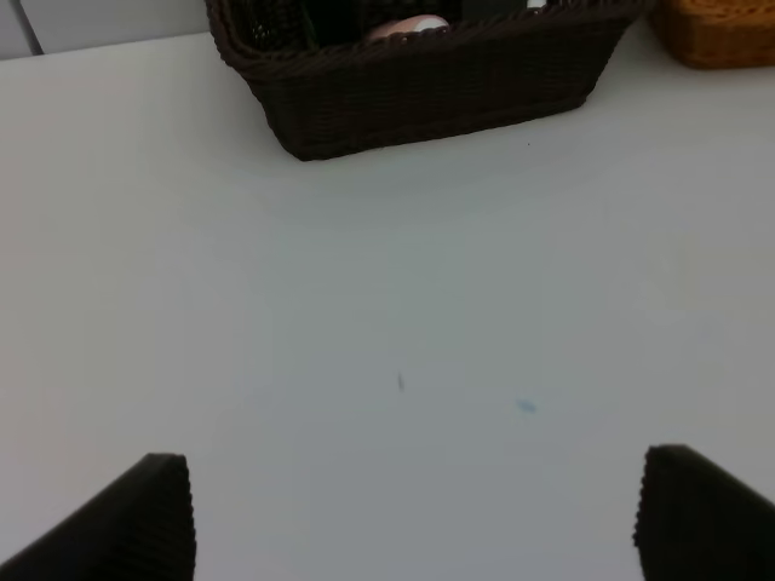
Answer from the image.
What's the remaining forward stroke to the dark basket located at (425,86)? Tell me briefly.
Close to 15.2 inches.
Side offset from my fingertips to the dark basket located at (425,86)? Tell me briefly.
From here, 0.8 inches to the right.
